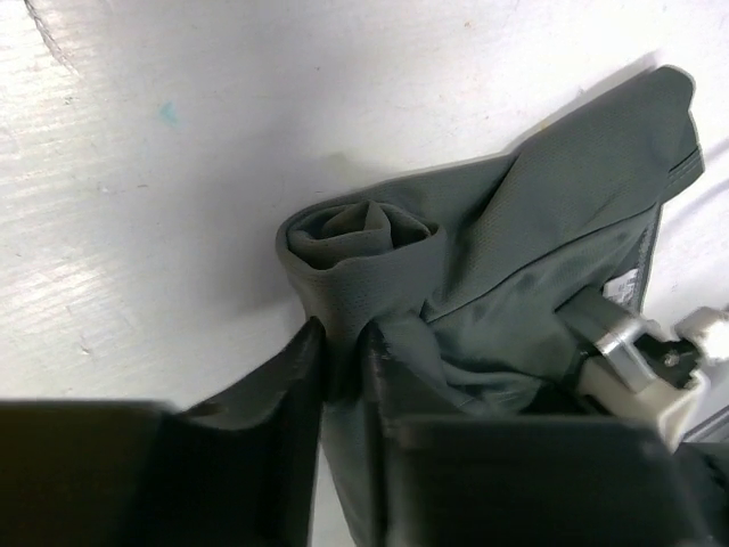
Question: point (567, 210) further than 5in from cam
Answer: yes

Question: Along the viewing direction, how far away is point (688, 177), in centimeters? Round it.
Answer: 23cm

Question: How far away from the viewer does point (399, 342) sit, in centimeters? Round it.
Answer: 16cm

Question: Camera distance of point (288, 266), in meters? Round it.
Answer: 0.14m

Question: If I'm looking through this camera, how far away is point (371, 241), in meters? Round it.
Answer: 0.14m

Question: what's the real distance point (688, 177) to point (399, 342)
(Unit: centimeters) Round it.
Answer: 19cm

